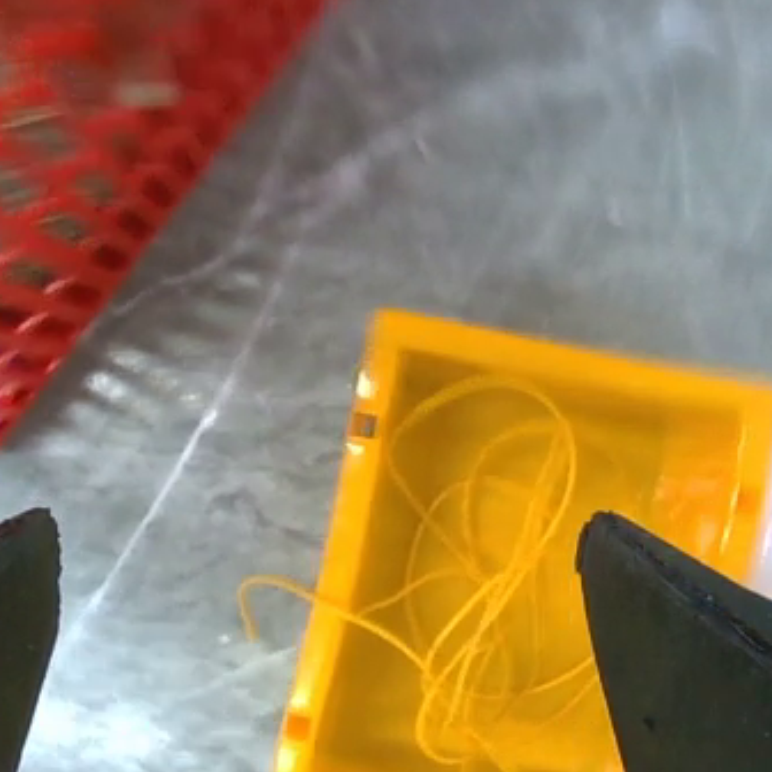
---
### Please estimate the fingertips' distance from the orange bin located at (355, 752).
Around 20.9 centimeters

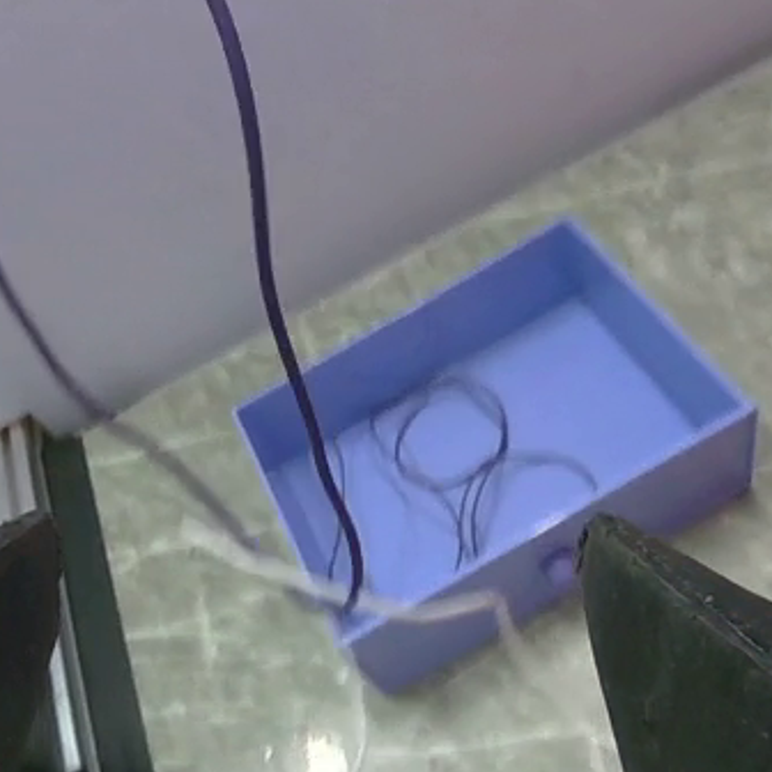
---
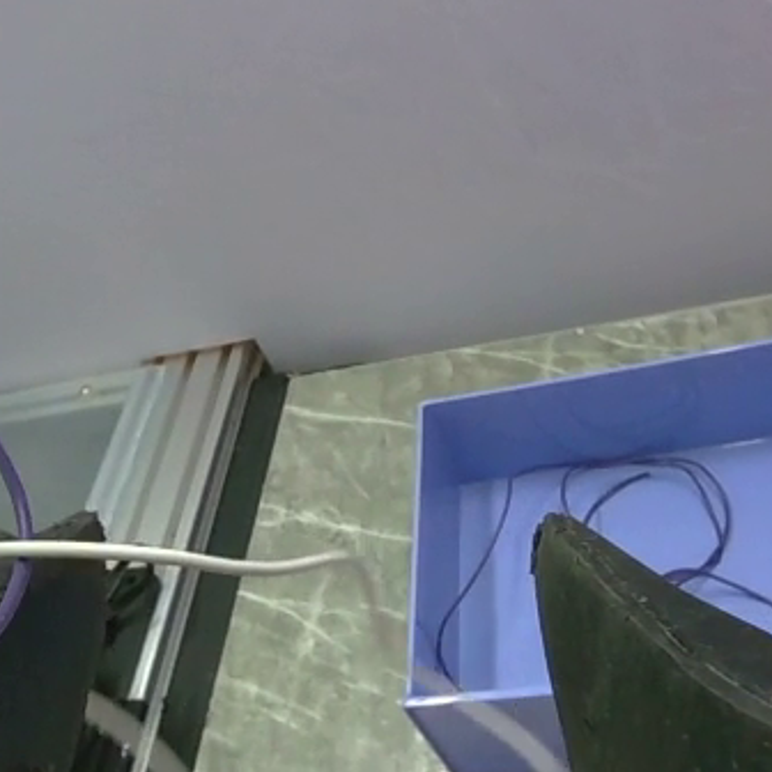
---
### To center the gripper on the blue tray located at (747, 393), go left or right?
Right

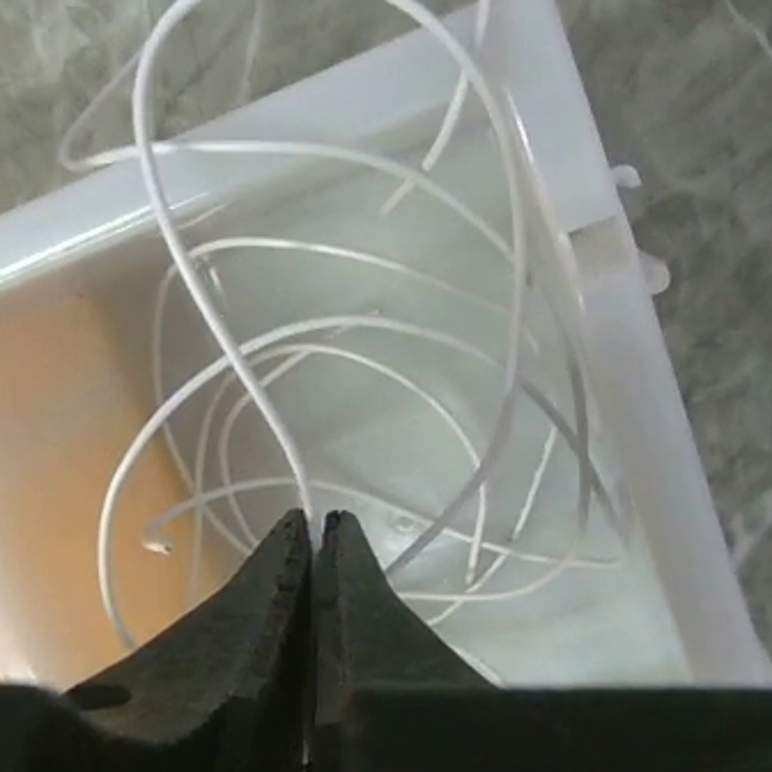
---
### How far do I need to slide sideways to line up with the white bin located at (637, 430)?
Right: 4.6 centimeters

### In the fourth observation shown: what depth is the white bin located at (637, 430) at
Around 12.7 centimeters

